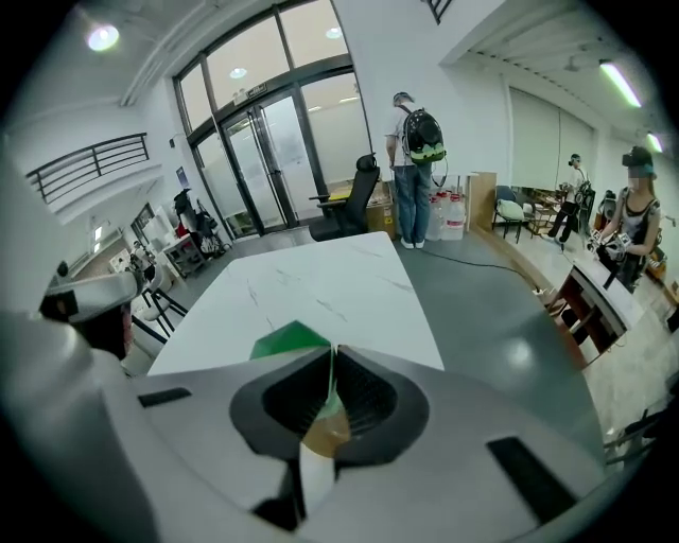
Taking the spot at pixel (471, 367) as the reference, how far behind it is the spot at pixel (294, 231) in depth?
Roughly 2.36 m.

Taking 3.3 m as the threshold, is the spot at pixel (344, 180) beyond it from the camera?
No.

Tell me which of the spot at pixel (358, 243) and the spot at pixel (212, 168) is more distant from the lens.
The spot at pixel (212, 168).

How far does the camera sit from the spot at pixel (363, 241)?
Roughly 0.54 m.

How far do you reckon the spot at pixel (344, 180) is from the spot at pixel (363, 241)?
Roughly 2.45 m.

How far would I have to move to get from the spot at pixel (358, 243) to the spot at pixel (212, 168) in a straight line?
Roughly 3.91 m.

